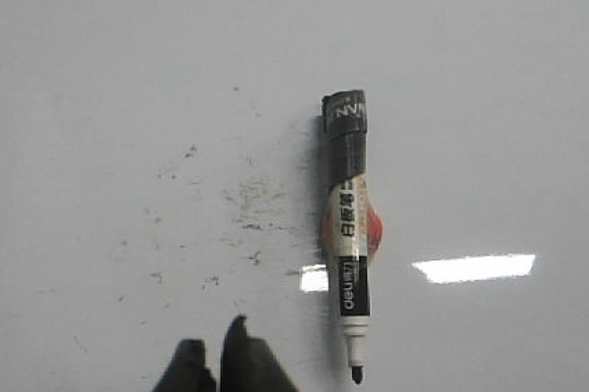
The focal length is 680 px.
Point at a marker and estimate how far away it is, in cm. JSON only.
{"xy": [352, 225], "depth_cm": 31.8}
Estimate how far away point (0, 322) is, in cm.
34.2
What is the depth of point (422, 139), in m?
0.348
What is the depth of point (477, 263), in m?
0.337
